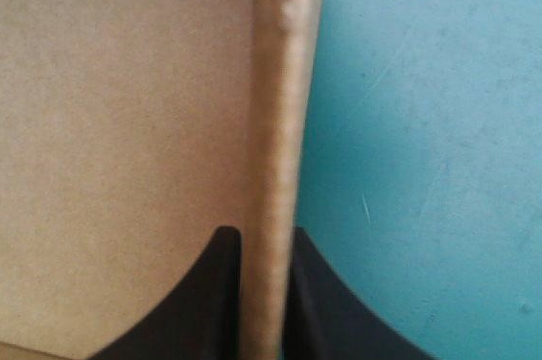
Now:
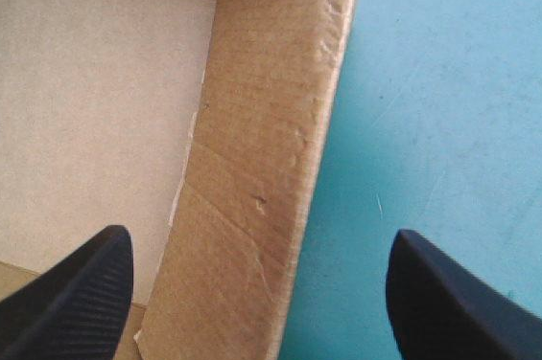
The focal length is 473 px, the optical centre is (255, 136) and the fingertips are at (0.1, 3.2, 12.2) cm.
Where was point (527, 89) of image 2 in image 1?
out of view
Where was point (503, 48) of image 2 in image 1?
[517, 5]
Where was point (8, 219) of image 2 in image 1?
out of view
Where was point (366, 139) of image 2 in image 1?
[347, 129]
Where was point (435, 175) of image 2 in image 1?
[432, 170]
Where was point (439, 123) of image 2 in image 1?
[437, 104]
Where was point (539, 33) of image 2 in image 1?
out of view
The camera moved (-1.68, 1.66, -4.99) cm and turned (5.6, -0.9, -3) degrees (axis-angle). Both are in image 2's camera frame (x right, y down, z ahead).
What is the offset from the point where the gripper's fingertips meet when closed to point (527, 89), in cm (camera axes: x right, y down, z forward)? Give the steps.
In image 1: out of view, so can't triangulate
Estimated depth ≈ 23.0 cm
Right of the camera = (x - centre x) × depth / focal length = (527 - 255) × 23.0 / 473 = 13.2 cm
Down from the camera = (y - centre y) × depth / focal length = (89 - 136) × 23.0 / 473 = -2.3 cm
Offset = (right, down, depth) - fingertips = (13.2, -2.3, 23.0) - (0.1, 3.2, 12.2) = (13.1, -5.5, 10.8) cm
Would the fingertips close on that exact spot? no
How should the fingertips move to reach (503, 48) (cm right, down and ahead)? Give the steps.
In image 1: (517, 5)
Lens distortion: small
Corrected for the turn = (517, 5) rotated by (-5.6, 0.9, 3) degrees = (527, 66)
Disparity in x = 527 - 503 = 24 px
Pixels from centre = 527 - 255 = 272 px
Depth = (focal length × move right - pixels from centre × move ahead) / disparity = (473 × (-1.68) - 272 × (-4.99)) / 24 = (-794.64 - (-1357.28)) / 24 = 562.64 / 24 = 23.4 cm
Right of the camera = (x - centre x) × depth / focal length = (503 - 255) × 23.4 / 473 = 12.3 cm
Down from the camera = (y - centre y) × depth / focal length = (48 - 136) × 23.4 / 473 = -4.4 cm
Offset = (right, down, depth) - fingertips = (12.3, -4.4, 23.4) - (0.1, 3.2, 12.2) = (12.2, -7.6, 11.2) cm
Would the fingertips close on that exact spot? no
